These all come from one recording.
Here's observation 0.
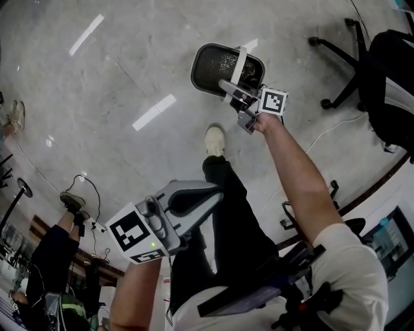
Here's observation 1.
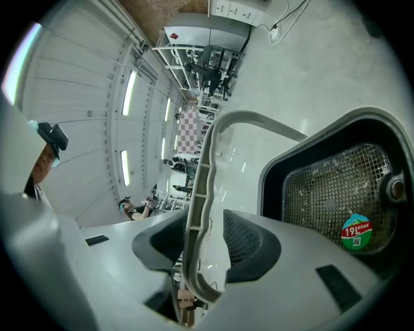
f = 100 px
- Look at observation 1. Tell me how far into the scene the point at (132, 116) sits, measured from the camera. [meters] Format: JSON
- {"value_m": 2.78}
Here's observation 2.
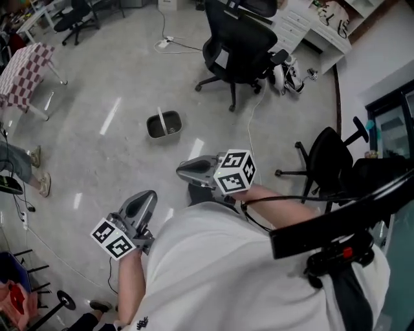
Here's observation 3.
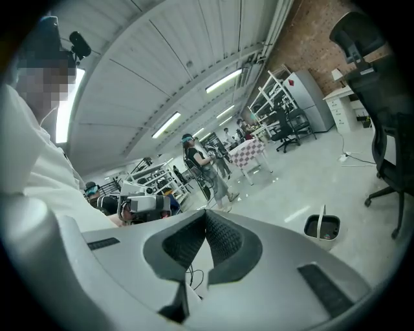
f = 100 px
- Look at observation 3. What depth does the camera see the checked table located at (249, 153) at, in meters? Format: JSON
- {"value_m": 1.82}
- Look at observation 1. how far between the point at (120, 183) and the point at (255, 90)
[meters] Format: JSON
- {"value_m": 4.04}
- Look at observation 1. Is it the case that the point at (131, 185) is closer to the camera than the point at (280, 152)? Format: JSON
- {"value": false}
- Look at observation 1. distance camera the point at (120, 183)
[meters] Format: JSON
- {"value_m": 2.57}
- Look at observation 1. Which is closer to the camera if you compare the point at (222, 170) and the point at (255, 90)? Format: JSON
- {"value": "point at (255, 90)"}
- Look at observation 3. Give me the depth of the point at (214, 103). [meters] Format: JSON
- {"value_m": 3.98}
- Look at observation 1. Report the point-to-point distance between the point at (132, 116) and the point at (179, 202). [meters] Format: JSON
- {"value_m": 3.93}
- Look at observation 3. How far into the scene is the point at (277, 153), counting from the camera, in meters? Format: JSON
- {"value_m": 2.47}
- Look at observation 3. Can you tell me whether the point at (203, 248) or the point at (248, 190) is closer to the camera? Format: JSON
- {"value": "point at (203, 248)"}
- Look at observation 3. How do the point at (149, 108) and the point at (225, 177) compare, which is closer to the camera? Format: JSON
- {"value": "point at (149, 108)"}
